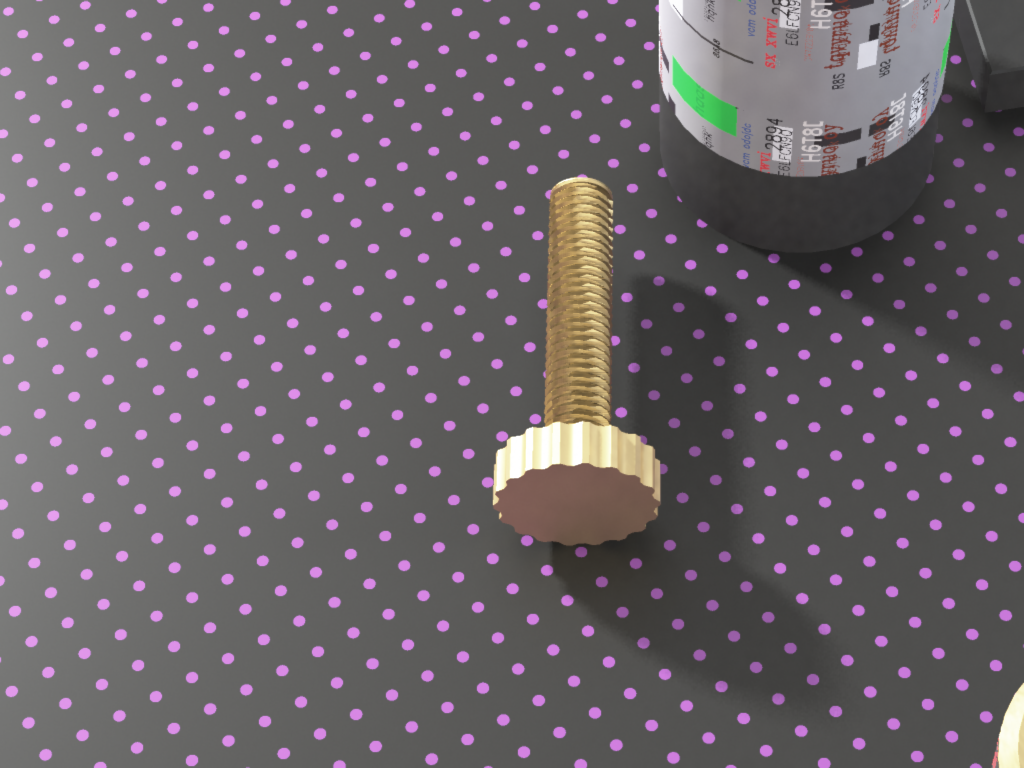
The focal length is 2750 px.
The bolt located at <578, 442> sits 774 mm from the camera.
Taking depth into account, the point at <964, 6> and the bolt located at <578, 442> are 222 mm apart.
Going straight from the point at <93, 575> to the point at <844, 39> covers 268 mm.
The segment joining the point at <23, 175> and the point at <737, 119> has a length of 239 mm.
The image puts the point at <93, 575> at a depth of 813 mm.
